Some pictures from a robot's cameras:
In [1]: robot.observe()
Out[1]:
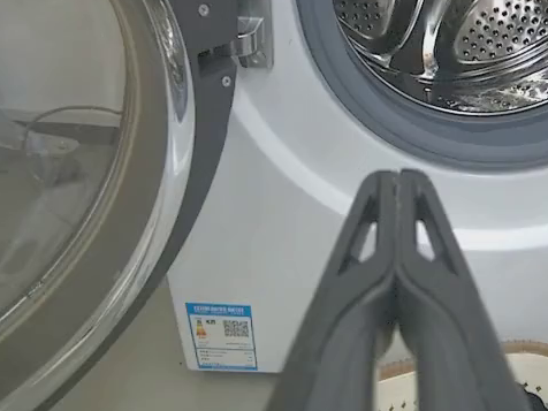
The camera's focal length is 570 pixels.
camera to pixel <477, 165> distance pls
Approximately 487 millimetres.

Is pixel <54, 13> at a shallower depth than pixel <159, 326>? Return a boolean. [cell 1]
True

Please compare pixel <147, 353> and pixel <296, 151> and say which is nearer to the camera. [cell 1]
Pixel <296, 151>, by the look of it.

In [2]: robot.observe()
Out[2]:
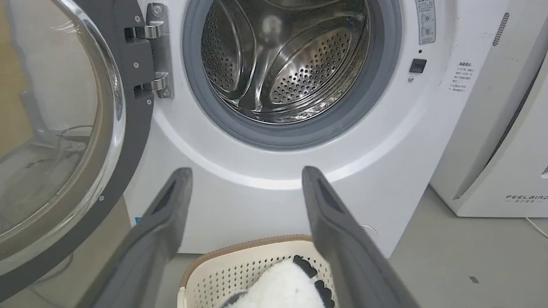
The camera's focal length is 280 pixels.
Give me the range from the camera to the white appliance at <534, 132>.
Approximately 708 millimetres.

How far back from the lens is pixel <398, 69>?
That's 466 millimetres.

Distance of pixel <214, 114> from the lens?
Estimated at 480 millimetres.

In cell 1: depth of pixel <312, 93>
Close to 477 millimetres.

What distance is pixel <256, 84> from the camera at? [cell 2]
Maybe 841 millimetres.

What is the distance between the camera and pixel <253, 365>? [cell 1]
Around 682 millimetres.

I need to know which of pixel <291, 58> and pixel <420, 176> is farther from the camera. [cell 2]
That's pixel <291, 58>.

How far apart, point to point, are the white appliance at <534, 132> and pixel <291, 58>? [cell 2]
Straight line: 643 millimetres.

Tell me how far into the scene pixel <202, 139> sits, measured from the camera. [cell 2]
It's about 501 millimetres away.

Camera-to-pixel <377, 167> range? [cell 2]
I'd say 539 millimetres.

